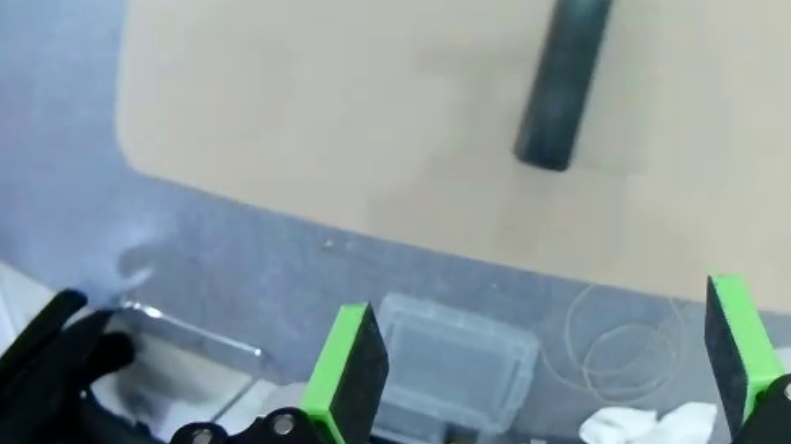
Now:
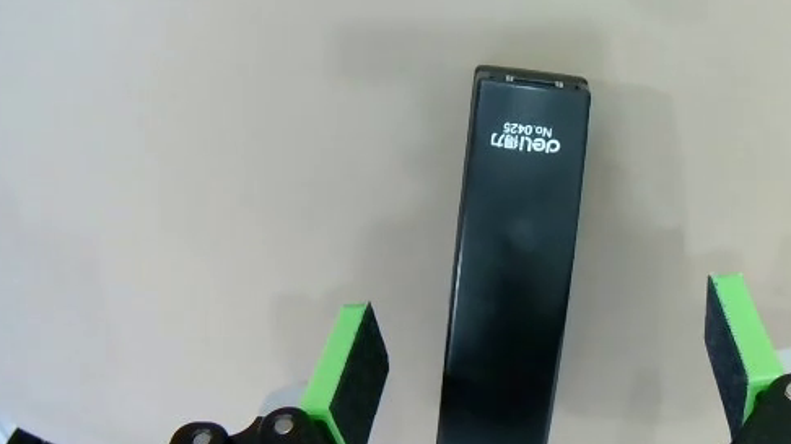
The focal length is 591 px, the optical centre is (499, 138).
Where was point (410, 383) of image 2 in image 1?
[498, 136]
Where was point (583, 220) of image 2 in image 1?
[604, 51]
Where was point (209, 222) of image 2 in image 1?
[401, 30]
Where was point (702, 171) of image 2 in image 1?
[668, 36]
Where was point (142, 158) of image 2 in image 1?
out of view
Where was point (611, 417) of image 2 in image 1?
[607, 175]
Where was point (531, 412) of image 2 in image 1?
[573, 116]
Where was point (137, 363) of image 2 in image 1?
[321, 120]
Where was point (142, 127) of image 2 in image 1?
out of view
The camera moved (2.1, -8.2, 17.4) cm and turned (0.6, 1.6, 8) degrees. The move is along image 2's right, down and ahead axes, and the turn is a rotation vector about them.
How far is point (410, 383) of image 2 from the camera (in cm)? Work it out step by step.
Match in image 1: (498, 136)
Lens distortion: too large to triangulate
Depth ≈ 19.3 cm
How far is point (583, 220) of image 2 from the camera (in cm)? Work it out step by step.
Match in image 1: (604, 51)
Lens distortion: small
Corrected for the turn = (604, 51) rotated by (-0.6, -1.6, -8) degrees = (574, 45)
Parallax in y = 45 - 220 = -175 px
Pixels from centre = 45 - 138 = -93 px
Depth = (focal length × move down - pixels from centre × move ahead) / parallax = (591 × (-8.2) - (-93) × 17.4) / (-175) = (-4846.2 - (-1618.2)) / (-175) = -3228 / (-175) = 18.4 cm
